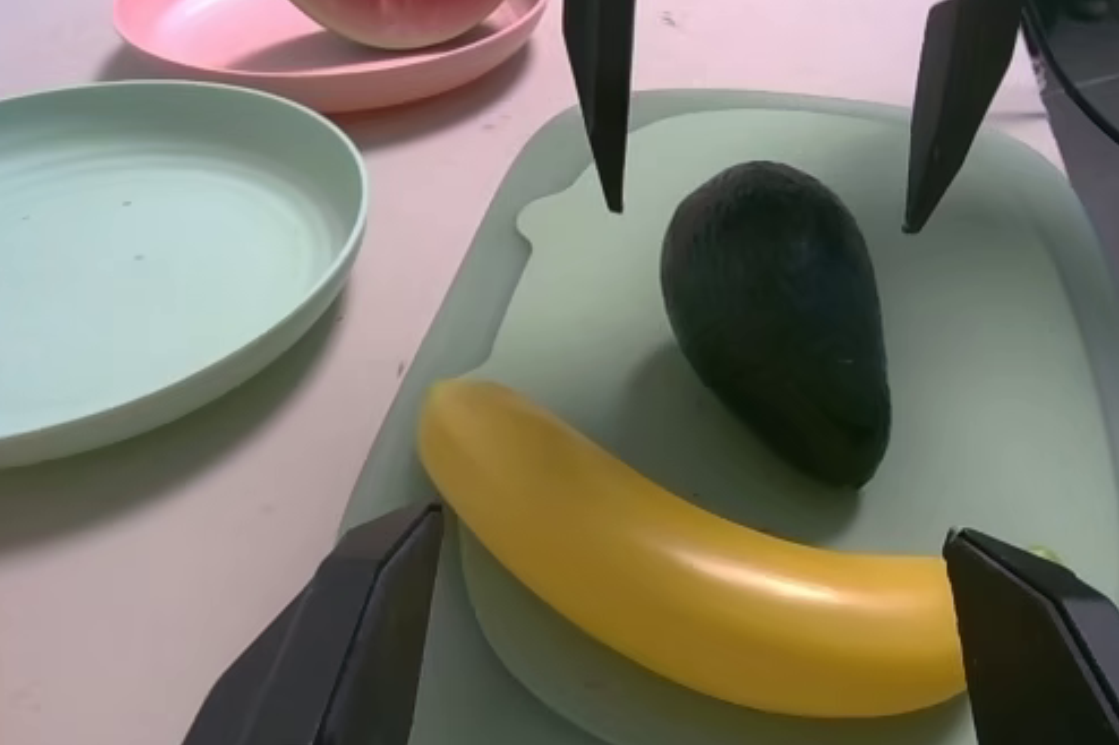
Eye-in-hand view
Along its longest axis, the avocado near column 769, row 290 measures 85 millimetres.
